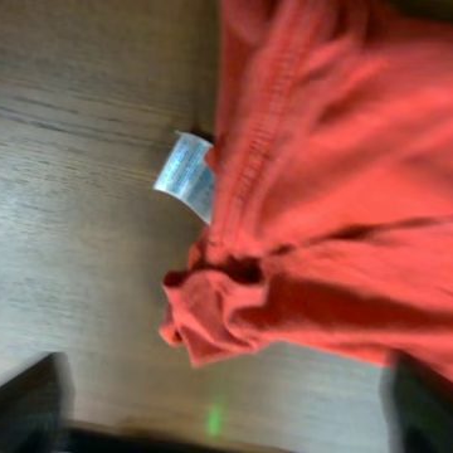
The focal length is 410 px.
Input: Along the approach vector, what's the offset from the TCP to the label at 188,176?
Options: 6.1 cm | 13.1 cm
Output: 13.1 cm
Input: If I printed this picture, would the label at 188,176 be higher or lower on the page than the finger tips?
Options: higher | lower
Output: higher
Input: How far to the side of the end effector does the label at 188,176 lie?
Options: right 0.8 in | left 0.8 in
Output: left 0.8 in
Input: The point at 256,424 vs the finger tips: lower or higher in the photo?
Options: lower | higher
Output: lower
